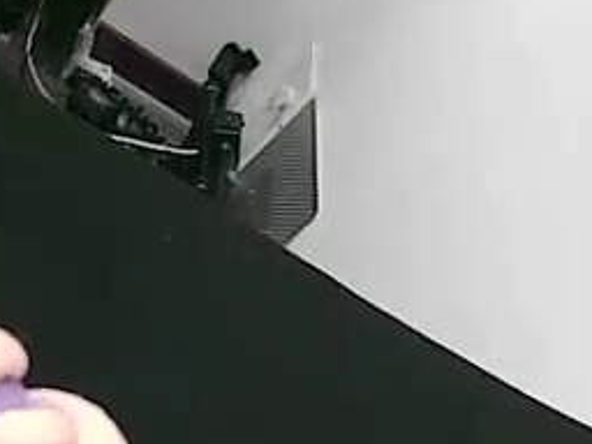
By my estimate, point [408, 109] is 137.1 cm from the camera.
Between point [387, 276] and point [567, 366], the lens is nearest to point [567, 366].
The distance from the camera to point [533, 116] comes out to 113.9 cm.
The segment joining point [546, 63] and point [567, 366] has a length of 38.1 cm.
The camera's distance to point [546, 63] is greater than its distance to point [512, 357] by 18.7 cm.
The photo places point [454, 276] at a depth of 111.5 cm.
